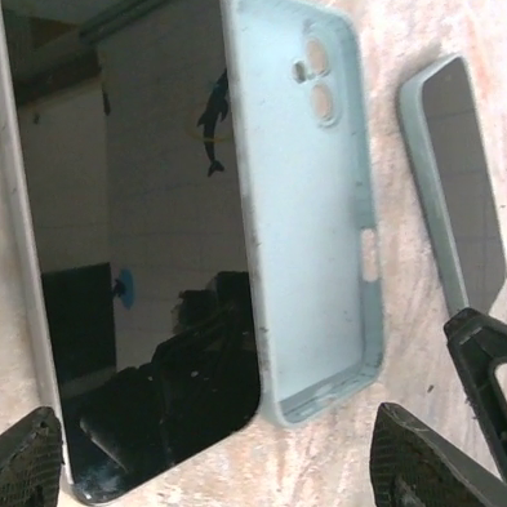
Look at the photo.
Along the gripper's pointing direction, the pale blue case near [311, 257] lies ahead of the fingertips by 10.2 cm.
The arm's lateral step to align the jaws with the bare black glossy phone near [134, 205] is 2.1 cm left.
Projected onto the approach axis, the distance from the fingertips to the bare black glossy phone near [134, 205] comes to 5.3 cm.
I need to move sideways to line up with the pale blue case near [311, 257], and the move is 3.7 cm right.
